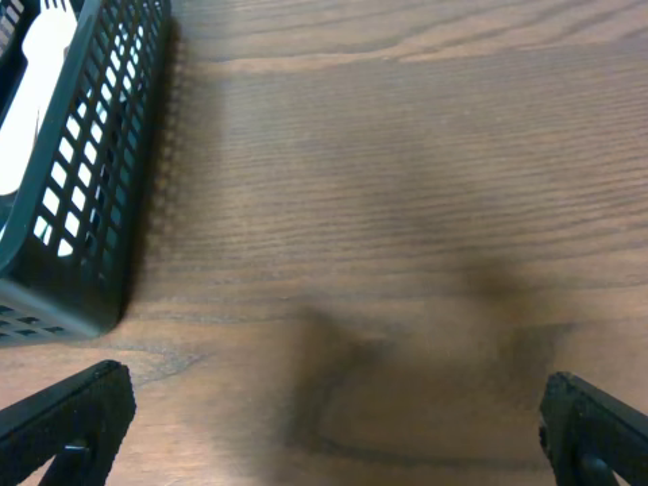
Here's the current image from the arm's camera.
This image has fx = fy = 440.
- fingertip-to-white plastic utensil lateral offset (cm; positive means right): -20
- the black basket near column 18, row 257 sideways correction (cm; use signs: + is right): -10
- approach-axis distance from fingertips to the white plastic utensil (cm): 26
